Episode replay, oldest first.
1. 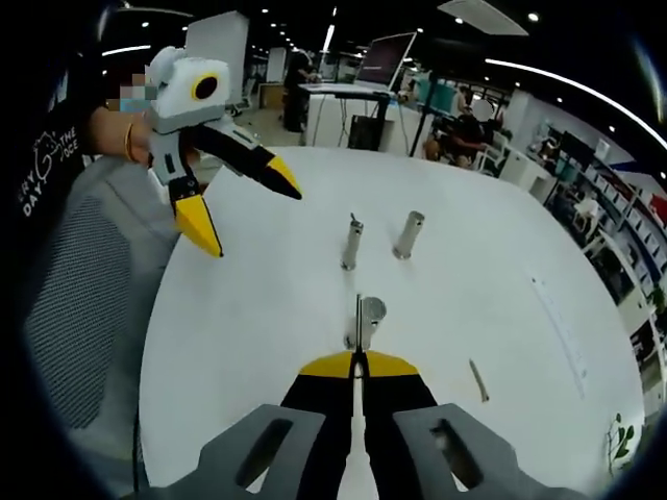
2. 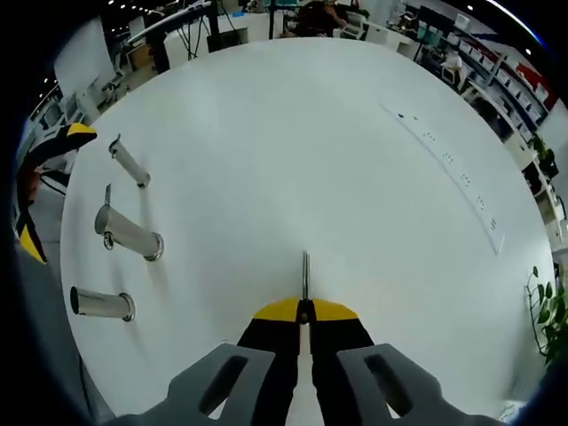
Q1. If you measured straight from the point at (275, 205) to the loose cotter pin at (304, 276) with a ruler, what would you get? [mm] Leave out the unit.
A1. 60

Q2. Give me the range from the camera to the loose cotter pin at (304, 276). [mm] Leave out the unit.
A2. 129

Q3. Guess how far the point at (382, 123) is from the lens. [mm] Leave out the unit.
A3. 211

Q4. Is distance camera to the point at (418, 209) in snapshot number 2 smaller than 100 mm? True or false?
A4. False

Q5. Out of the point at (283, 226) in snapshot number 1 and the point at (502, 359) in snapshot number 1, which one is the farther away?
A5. point at (283, 226) in snapshot number 1

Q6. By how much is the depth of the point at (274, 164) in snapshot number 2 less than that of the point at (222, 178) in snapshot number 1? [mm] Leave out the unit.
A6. 198

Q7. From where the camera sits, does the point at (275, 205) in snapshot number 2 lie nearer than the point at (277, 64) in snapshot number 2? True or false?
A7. True

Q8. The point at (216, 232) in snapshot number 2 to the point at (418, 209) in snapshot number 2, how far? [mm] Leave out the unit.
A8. 187

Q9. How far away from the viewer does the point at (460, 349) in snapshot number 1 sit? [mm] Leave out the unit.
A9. 201

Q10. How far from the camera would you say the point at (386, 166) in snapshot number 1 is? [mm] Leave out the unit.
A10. 506

